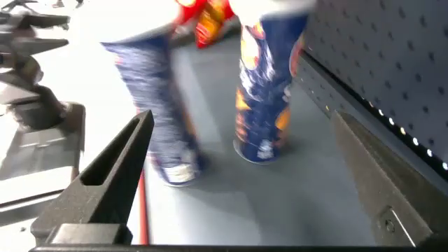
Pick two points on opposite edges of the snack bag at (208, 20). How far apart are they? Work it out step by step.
True size ≈ 5.9 cm
Opposite edges: (200, 14), (220, 29)
Size in pixels = sqrt((220 - 200)^2 + (29 - 14)^2) = 25 px
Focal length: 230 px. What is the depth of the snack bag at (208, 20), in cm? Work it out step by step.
Depth = focal length * true size / size in pixels = 230 * 5.9 / 25 = 54.3 cm
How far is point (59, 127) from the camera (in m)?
0.508
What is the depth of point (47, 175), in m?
0.437
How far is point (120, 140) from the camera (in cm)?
10.1
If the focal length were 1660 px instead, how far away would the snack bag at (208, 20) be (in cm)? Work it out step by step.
Depth = focal length * true size / size in pixels = 1660 * 5.9 / 25 = 391.8 cm
